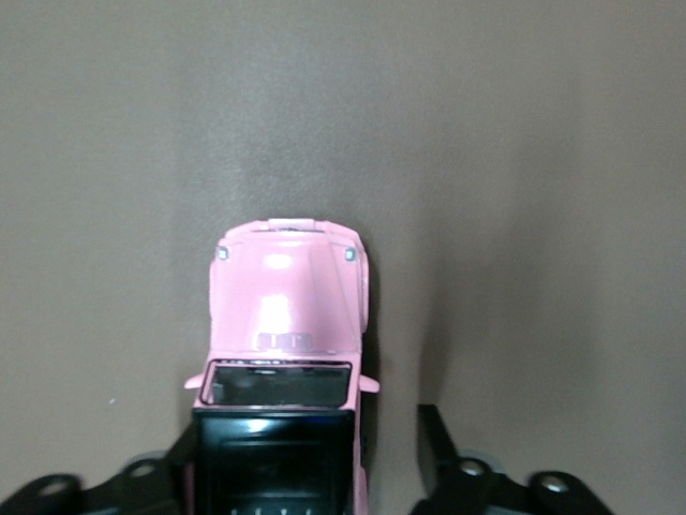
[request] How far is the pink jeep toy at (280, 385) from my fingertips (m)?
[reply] 0.051 m
